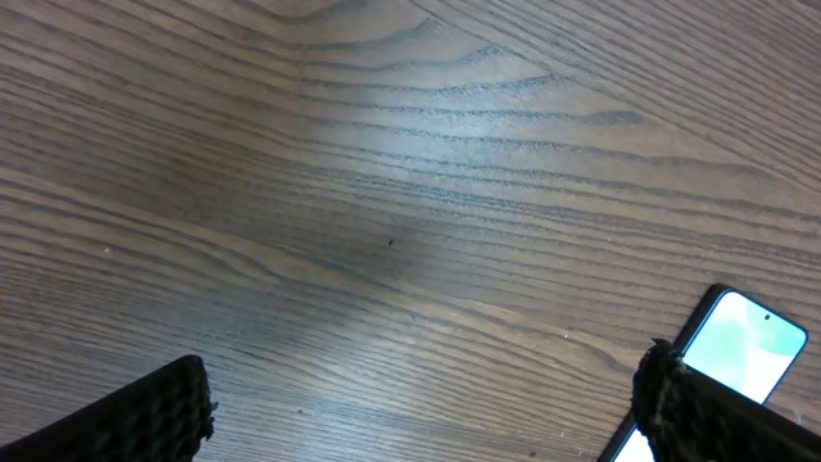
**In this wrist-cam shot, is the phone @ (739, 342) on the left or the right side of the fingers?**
Pretty sure it's right.

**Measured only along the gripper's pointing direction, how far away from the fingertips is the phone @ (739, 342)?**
0.120m more.

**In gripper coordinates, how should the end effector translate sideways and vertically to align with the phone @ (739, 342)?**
Move 0.194m to the right and 0.093m down.

